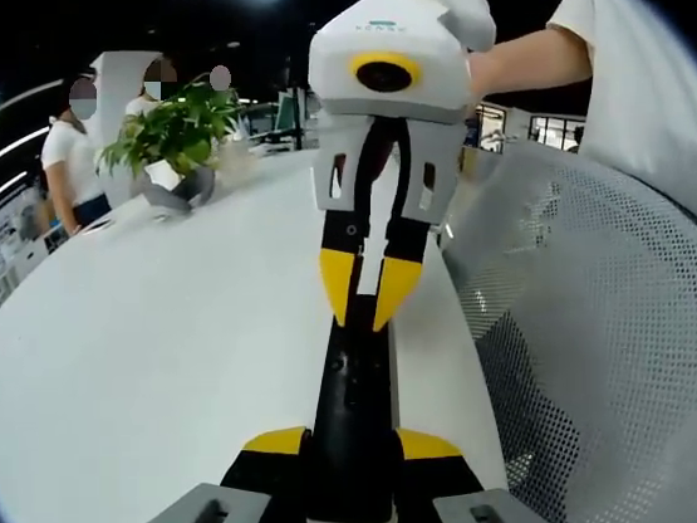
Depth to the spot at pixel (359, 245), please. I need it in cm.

about 15.2cm

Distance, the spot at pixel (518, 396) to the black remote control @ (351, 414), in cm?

about 14.4cm

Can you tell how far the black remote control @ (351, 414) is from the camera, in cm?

about 11.7cm

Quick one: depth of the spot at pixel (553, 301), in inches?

about 6.4in

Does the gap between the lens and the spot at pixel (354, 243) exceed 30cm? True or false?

false

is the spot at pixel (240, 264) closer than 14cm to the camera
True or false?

false

